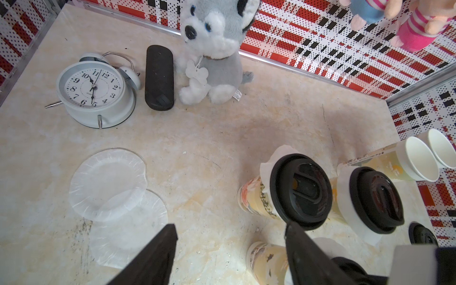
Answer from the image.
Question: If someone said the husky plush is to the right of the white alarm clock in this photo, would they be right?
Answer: yes

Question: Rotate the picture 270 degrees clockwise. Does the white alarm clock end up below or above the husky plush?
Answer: below

